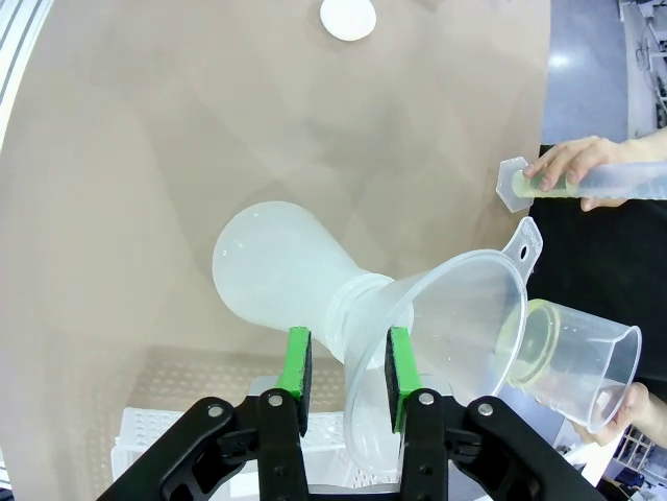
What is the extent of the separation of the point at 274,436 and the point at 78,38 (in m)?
0.316

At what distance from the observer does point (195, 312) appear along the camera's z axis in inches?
11.92

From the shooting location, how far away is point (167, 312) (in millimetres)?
291

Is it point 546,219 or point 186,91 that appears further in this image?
point 546,219

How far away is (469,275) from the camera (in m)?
0.152

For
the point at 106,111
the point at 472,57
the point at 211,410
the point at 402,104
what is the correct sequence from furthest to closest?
the point at 472,57 → the point at 402,104 → the point at 106,111 → the point at 211,410

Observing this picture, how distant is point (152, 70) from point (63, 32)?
9.1 cm

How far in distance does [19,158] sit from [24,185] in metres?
0.022

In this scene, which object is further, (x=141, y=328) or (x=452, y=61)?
(x=452, y=61)

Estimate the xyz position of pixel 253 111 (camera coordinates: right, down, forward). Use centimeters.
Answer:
(-6.8, -12.1, 29.6)

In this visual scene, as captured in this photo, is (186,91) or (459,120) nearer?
(186,91)

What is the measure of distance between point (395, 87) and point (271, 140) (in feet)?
0.471

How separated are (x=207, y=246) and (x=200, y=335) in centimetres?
7.7

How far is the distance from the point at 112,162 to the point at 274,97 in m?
0.145

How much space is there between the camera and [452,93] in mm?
388

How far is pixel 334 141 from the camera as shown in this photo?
335mm

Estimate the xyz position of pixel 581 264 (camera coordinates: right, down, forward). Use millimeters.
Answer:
(339, 11, 446)

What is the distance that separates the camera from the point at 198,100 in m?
0.274

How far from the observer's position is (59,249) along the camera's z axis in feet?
0.790

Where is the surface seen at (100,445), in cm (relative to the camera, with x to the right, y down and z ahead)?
(-21.9, 17.6, 27.3)

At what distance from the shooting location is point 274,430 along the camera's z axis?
0.088 metres

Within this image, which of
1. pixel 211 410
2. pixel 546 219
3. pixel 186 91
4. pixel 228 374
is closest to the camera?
pixel 211 410

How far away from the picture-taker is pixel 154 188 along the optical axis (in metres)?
0.271
